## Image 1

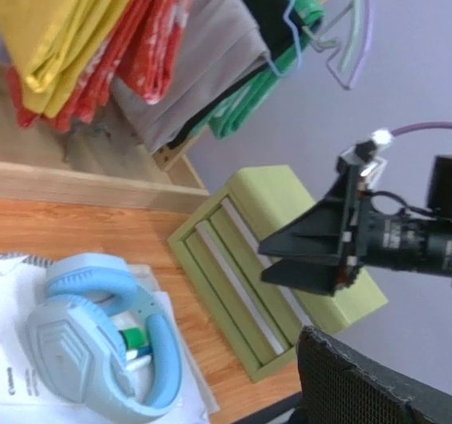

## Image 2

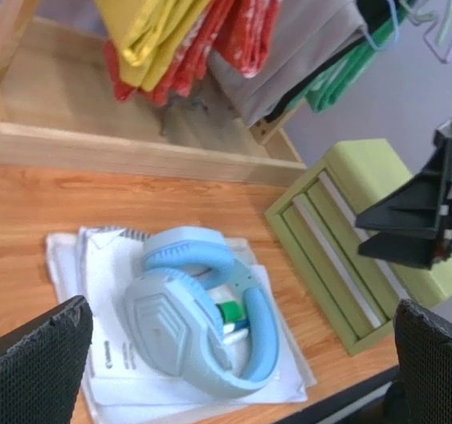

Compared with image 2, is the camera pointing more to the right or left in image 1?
right
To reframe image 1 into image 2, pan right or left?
left
